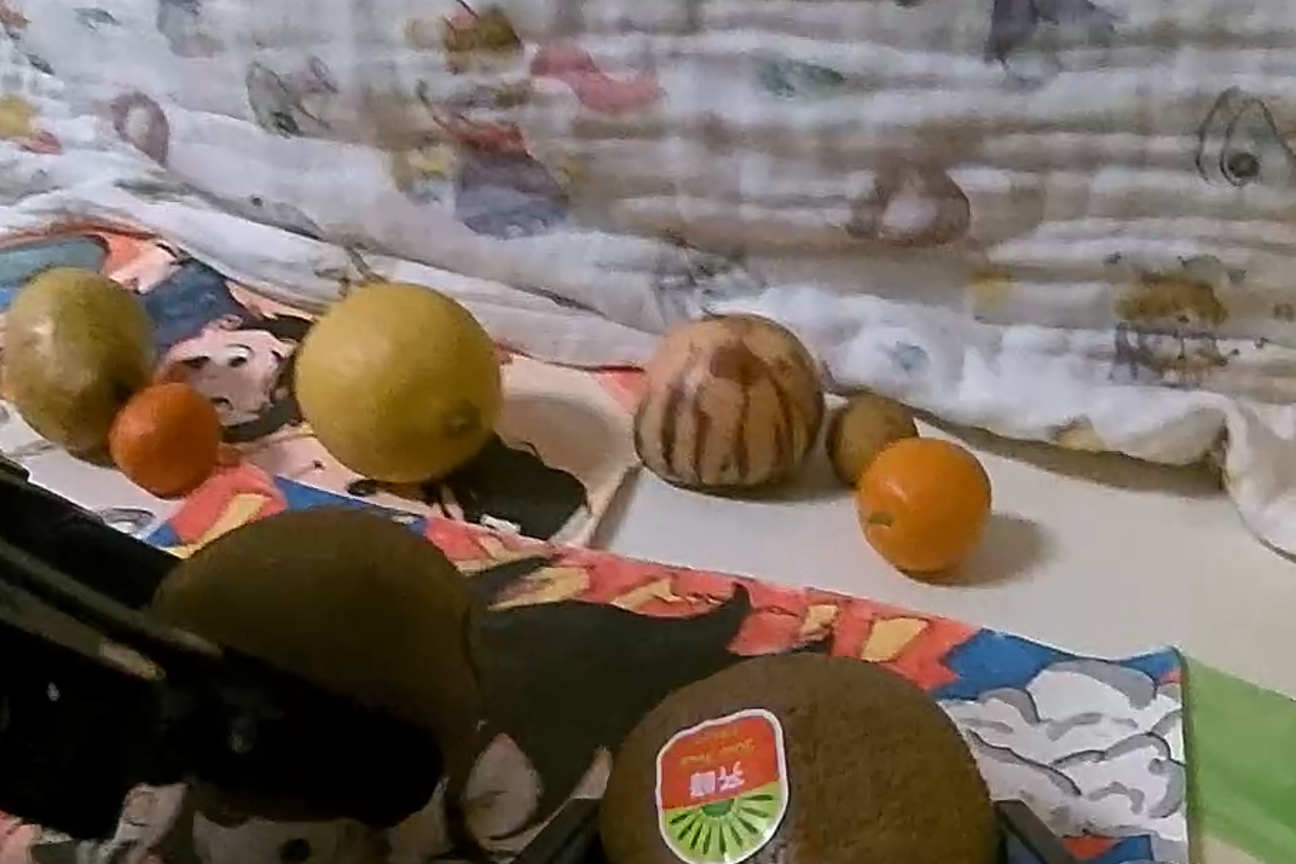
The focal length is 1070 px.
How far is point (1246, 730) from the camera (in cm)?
22.8
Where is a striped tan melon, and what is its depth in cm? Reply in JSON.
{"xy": [734, 399], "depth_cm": 27.8}
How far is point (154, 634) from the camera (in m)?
0.106
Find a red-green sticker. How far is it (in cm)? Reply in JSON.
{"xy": [718, 770], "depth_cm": 12.2}
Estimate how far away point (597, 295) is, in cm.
33.3
